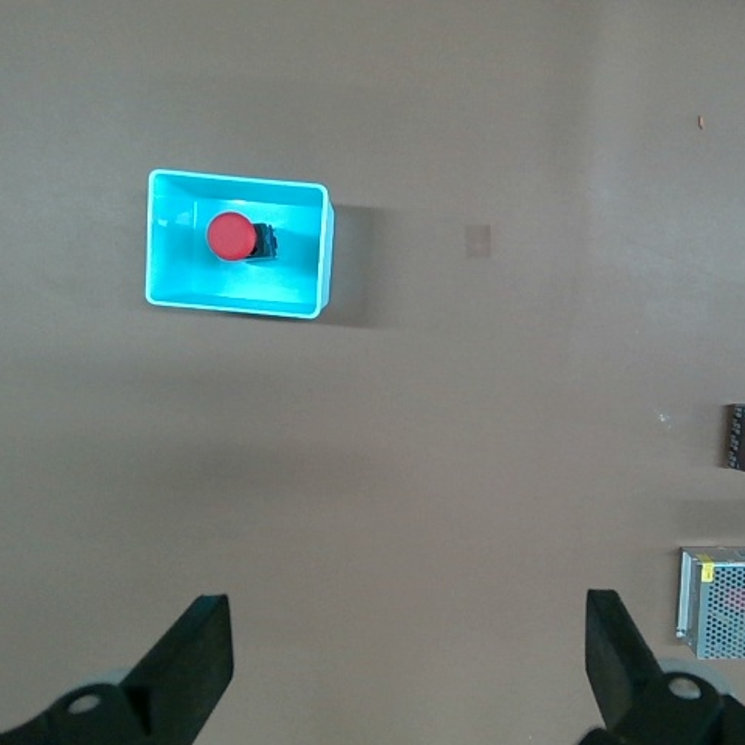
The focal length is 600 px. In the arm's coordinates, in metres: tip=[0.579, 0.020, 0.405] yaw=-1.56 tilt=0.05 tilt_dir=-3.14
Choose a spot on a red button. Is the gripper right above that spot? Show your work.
Red button: pixel (230, 232)
Going straight down, the gripper lands at: (440, 383)
Offset right in the picture ≈ -0.162 m
Offset up in the picture ≈ 0.138 m
Picture right, in the arm's axes = (cos(yaw), sin(yaw)) = (cos(-1.56), sin(-1.56)) = (0.011, -1.000)
Picture up, in the arm's axes = (-sin(yaw), cos(yaw)) = (1.000, 0.011)
Move = offset right · picture right + offset up · picture up = -0.162 · (0.011, -1.000) + 0.138 · (1.000, 0.011) = (0.136, 0.164) m
Target = tip + move = (0.579, 0.020) + (0.136, 0.164) = (0.715, 0.184) m
Length of the move = √(0.136² + 0.164²) = 0.213 m
Lined up (within 0.02 m)? 0.213 ≥ 0.02, so no
